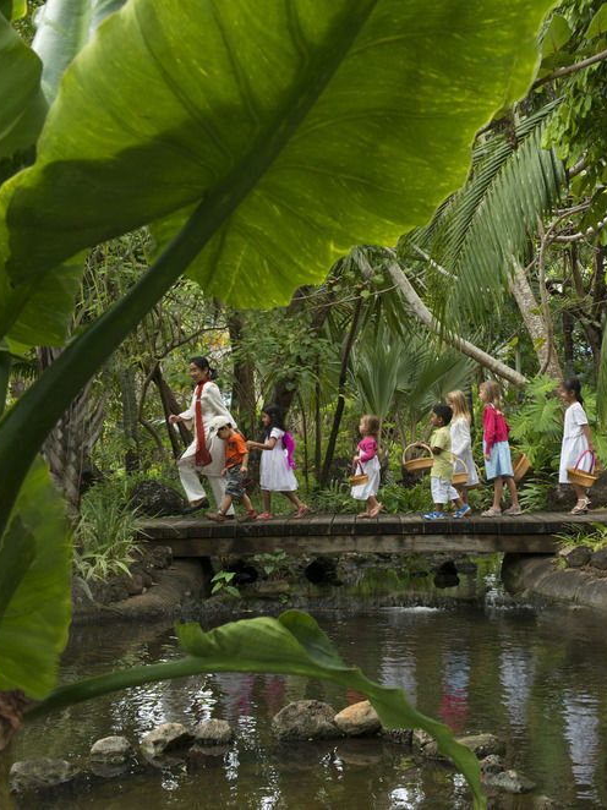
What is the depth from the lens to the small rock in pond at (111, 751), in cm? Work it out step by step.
Edge pixels: (89, 750), (132, 750)
Actual size across the view ≈ 21.2 cm
Apparent size = 132 - 89 = 43 px
Focal length ≈ 1080 px
Depth = focal length · actual size / apparent size = 1080 · 21.2 / 43 = 532.5 cm
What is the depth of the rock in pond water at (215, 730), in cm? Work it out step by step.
Edge pixels: (192, 732), (234, 732)
Actual size across the view ≈ 21.4 cm
Apparent size = 234 - 192 = 42 px
Depth = focal length · actual size / apparent size = 1080 · 21.4 / 42 = 550.3 cm
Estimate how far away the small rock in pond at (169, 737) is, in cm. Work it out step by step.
Edge pixels: (141, 747), (190, 729)
Actual size across the view ≈ 26.7 cm
Apparent size = √((190 - 141)² + (747 - 729)²) = 52 px
Depth = focal length · actual size / apparent size = 1080 · 26.7 / 52 = 554.5 cm
